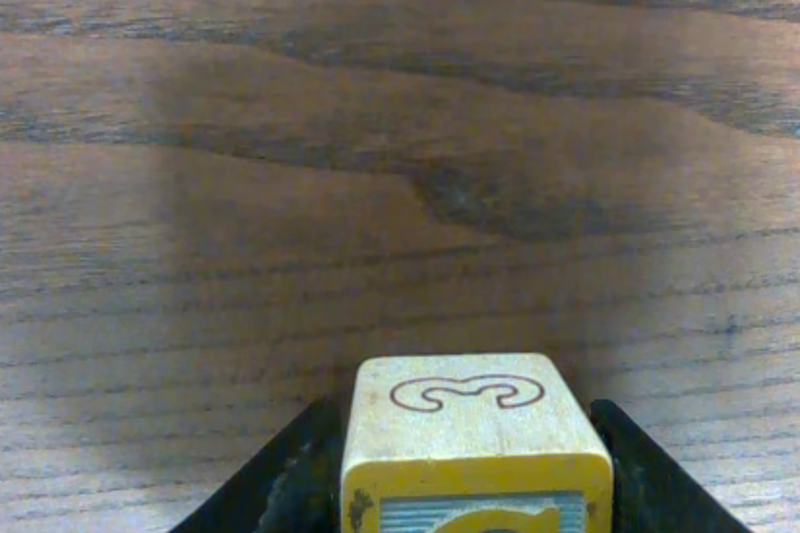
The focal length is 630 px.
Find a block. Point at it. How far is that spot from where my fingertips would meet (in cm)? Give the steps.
Where the fingertips would meet: at (449, 436), depth ≈ 9.5 cm
Block: at (475, 475), depth ≈ 6.8 cm
Forward = object depth - fingertip depth = 6.8 - 9.5 = -2.7 cm
Right of the fingertips ≈ 0.3 cm
Down from the fingertips ≈ -0.5 cm
Total distance = sqrt(forward^2 + right^2 + down^2) = sqrt((-2.7)^2 + 0.3^2 + (-0.5)^2) = 2.8 cm
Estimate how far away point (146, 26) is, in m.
0.086
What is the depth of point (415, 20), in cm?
8.9
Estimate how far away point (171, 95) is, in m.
0.088
